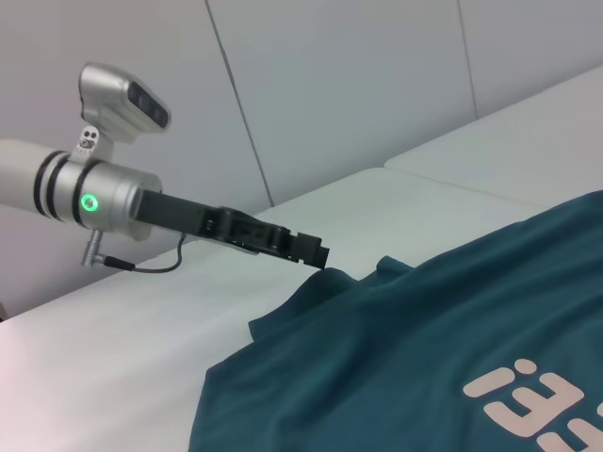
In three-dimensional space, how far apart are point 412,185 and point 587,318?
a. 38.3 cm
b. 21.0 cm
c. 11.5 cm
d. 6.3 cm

a.

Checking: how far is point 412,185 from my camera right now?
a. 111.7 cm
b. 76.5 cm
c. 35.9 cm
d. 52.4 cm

b.

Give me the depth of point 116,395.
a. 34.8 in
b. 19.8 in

b.

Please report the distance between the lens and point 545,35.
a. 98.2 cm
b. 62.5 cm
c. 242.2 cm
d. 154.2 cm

a.

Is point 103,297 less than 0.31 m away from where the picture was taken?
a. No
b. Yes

a.

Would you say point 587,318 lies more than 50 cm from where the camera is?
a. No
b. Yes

a.

